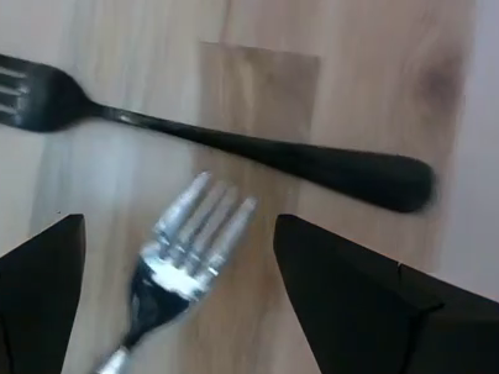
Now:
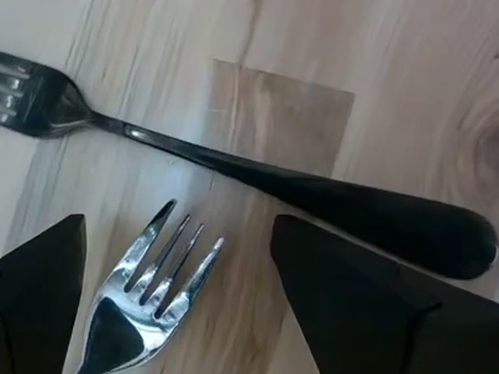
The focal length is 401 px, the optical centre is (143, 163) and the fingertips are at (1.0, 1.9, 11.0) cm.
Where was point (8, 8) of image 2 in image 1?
out of view
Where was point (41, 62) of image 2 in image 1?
[34, 60]
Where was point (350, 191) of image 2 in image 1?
[326, 155]
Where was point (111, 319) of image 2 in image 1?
[150, 281]
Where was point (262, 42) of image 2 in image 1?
[238, 21]
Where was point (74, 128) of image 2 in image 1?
[80, 122]
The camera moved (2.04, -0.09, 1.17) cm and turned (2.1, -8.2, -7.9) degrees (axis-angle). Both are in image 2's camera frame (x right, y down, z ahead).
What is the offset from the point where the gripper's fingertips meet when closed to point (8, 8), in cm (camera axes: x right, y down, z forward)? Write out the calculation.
In image 1: out of view, so can't triangulate
Depth by eye ≈ 13.0 cm
Right of the camera = (x - centre x) * depth / focal length = (8 - 143) * 13.0 / 401 = -4.4 cm
Down from the camera = (y - centre y) * depth / focal length = (8 - 163) * 13.0 / 401 = -5.0 cm
From the fingertips = (right, down, depth) - fingertips = (-4.4, -5.0, 13.0) - (1.0, 1.9, 11.0) = (-5.4, -6.9, 2.0) cm
Is that point where the fingertips would close? no
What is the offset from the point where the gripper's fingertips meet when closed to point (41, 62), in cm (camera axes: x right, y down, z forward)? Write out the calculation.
In image 1: (34, 60)
Lens distortion: small
Corrected for the turn = (34, 60) rotated by (-2.1, 8.2, 7.9) degrees = (108, 68)
Disparity in x = 108 - 41 = 67 px
Pixels from centre = 108 - 143 = -35 px
Depth = (focal length * move right - pixels from centre * move ahead) / disparity = (401 * 2.04 - (-35) * 1.17) / 67 = (818.04 - (-40.95)) / 67 = 858.99 / 67 = 12.8 cm
Right of the camera = (x - centre x) * depth / focal length = (41 - 143) * 12.8 / 401 = -3.3 cm
Down from the camera = (y - centre y) * depth / focal length = (62 - 163) * 12.8 / 401 = -3.2 cm
From the fingertips = (right, down, depth) - fingertips = (-3.3, -3.2, 12.8) - (1.0, 1.9, 11.0) = (-4.3, -5.1, 1.8) cm
Is that point where the fingertips would close? no
